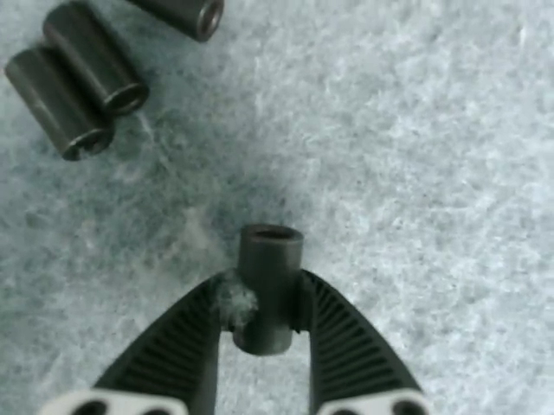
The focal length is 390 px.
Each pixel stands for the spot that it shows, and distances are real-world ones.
The direct distance between the spot at pixel [183, 172] and the spot at pixel [50, 157] works out to 1.8 in.
Going straight from the spot at pixel [264, 168] to the spot at pixel [342, 286] covers 2.0 in.
Depth comparison of the spot at pixel [284, 294] and the spot at pixel [486, 370]: the farther is the spot at pixel [486, 370].
The range from the camera to the spot at pixel [183, 172] is 5.5 in.
The camera sees the spot at pixel [530, 20] at a depth of 5.8 in.
In camera coordinates, the spot at pixel [50, 157] has a depth of 5.4 in.
